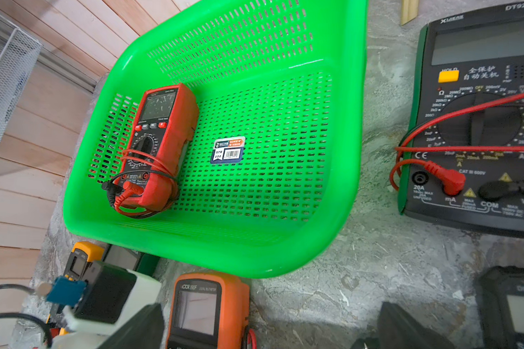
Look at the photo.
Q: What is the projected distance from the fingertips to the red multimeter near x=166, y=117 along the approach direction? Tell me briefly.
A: Roughly 26.8 cm ahead of the tips.
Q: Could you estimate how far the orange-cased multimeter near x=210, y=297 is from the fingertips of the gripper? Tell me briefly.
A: Roughly 13.8 cm.
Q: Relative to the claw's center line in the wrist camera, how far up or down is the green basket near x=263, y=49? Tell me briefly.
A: Jog 9.9 cm up.
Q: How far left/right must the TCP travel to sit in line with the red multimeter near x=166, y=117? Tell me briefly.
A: Close to 15.1 cm left.
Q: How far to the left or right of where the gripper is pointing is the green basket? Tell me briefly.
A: 1.4 cm left, roughly.
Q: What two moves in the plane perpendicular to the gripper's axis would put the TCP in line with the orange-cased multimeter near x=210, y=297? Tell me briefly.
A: The gripper should go 5.8 cm left and 9.3 cm down.
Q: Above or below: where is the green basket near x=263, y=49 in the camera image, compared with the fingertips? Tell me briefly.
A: In the camera image, the green basket near x=263, y=49 is above the fingertips.
